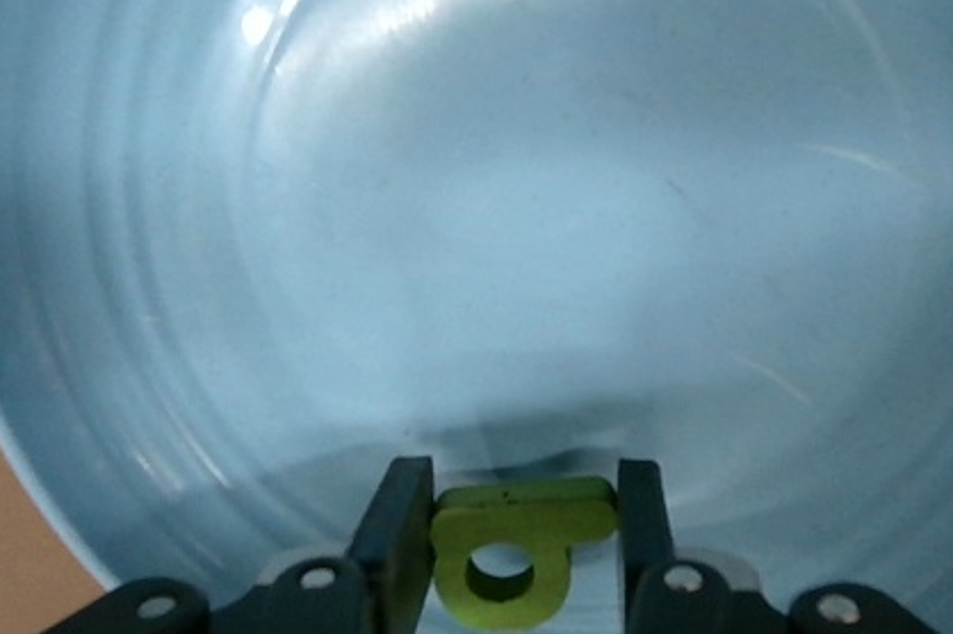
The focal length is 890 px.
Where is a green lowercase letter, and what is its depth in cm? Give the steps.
Pixel: (502, 539)
Edge pixels: (521, 480), (529, 630)
Size in pixels = √((529 - 521)² + (630 - 480)²) = 150 px
Actual size ≈ 2.7 cm
Distance = focal length × actual size / size in pixels = 890 × 2.7 / 150 = 16.0 cm
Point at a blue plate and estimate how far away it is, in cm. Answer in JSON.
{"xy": [593, 60], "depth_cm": 14.7}
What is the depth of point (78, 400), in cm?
15.2
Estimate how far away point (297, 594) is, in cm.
11.4
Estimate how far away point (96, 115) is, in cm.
14.6
